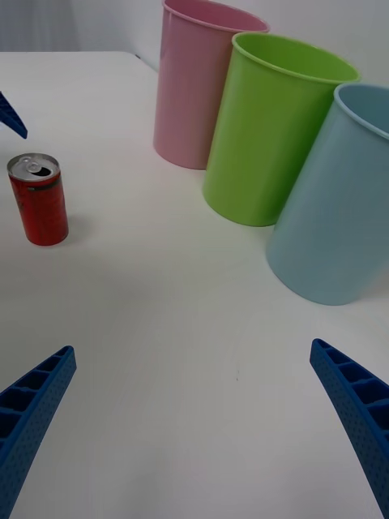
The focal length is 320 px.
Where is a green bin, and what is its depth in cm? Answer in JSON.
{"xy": [271, 105], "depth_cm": 36.2}
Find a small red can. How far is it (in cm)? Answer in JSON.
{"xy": [36, 186], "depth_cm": 32.3}
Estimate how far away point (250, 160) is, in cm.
41.7
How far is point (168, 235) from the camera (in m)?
0.440
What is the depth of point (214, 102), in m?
0.476
